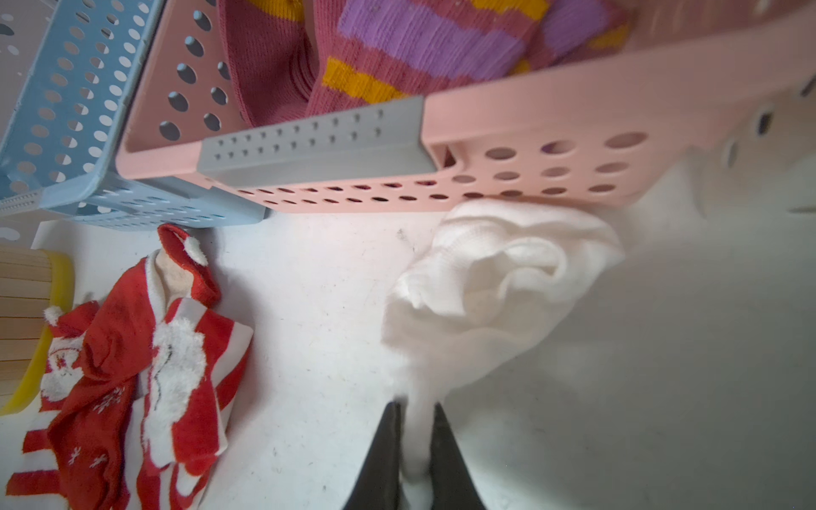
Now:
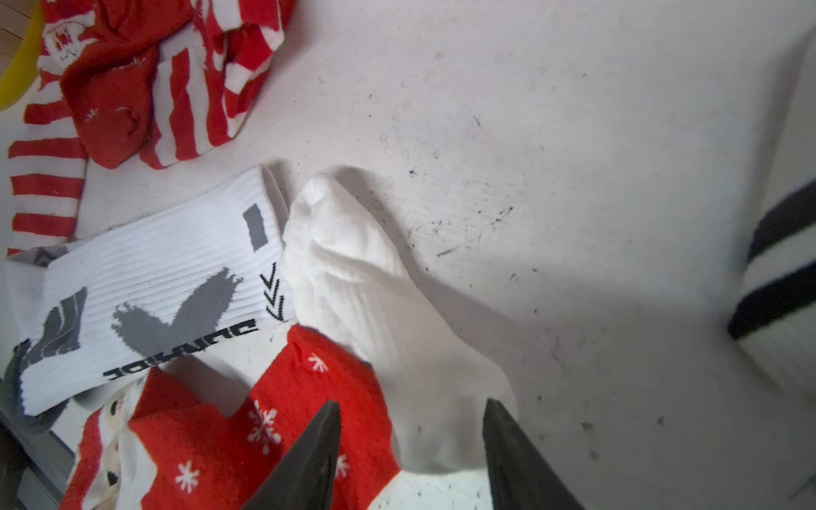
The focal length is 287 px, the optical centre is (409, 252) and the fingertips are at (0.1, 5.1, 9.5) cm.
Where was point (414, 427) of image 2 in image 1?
out of view
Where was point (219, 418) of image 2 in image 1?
out of view
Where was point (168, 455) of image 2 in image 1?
out of view
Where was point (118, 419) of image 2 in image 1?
out of view
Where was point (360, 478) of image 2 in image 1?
out of view
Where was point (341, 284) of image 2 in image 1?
out of view
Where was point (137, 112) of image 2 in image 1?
[109, 473]
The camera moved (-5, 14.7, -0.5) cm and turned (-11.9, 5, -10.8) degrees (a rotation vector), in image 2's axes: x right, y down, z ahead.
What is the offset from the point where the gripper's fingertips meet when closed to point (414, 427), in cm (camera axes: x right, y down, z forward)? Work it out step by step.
In image 1: out of view, so can't triangulate
Depth: about 9.5 cm
Right of the camera: about 0.2 cm
Down from the camera: about 5.4 cm
Offset = (right, down, depth) - fingertips = (0.2, 5.4, 9.5) - (0.1, 5.1, 9.5) = (0.1, 0.3, 0.0) cm
Between the fingers? yes
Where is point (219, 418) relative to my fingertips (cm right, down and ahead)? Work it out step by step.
In image 1: out of view, so can't triangulate
Depth: about 14.9 cm
Right of the camera: about -9.9 cm
Down from the camera: about 8.1 cm
Offset = (right, down, depth) - fingertips = (-9.9, 8.1, 14.9) - (0.1, 5.1, 9.5) = (-10.0, 3.0, 5.4) cm
Between the fingers? no
